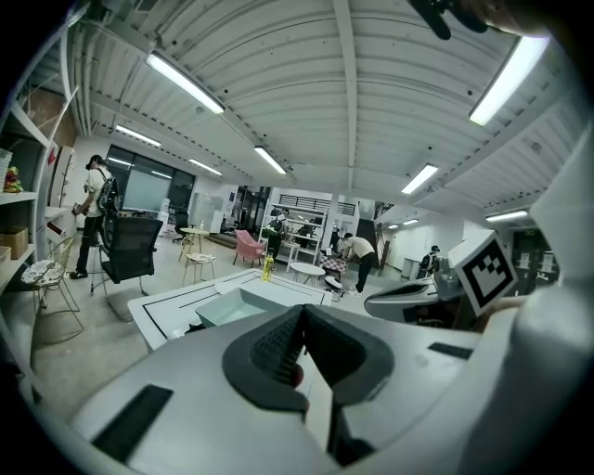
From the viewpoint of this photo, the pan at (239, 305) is 0.3 m away.
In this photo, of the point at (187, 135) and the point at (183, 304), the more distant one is the point at (187, 135).
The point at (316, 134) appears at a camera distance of 2.2 m.
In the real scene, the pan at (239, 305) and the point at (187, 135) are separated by 4.2 m, point to point.
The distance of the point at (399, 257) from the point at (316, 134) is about 5.5 m.
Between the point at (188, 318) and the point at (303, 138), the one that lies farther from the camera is the point at (303, 138).
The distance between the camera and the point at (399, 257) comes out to 5.0 m.
